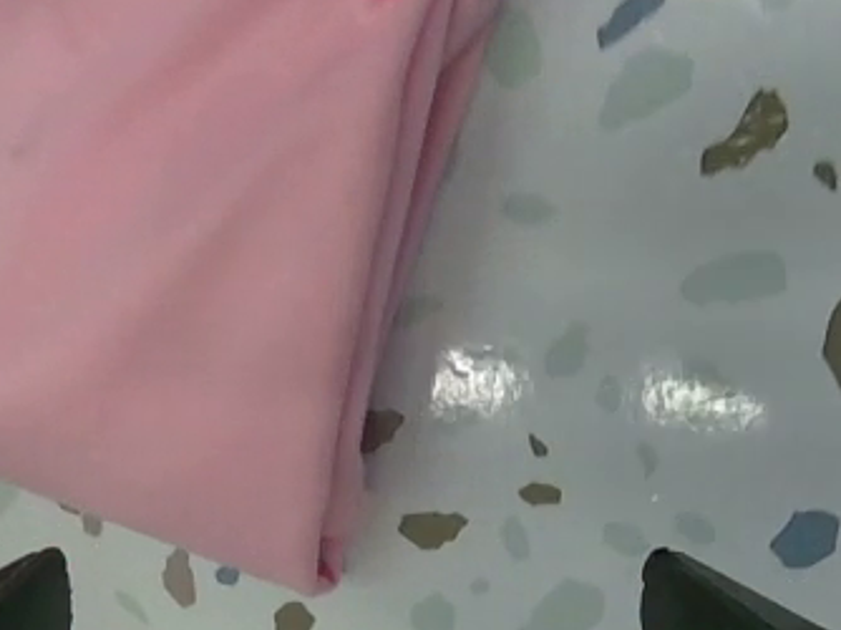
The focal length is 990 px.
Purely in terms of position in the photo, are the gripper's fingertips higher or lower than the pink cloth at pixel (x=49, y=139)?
lower
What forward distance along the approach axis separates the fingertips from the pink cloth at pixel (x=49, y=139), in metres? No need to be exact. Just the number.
0.13
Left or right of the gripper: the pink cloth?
left
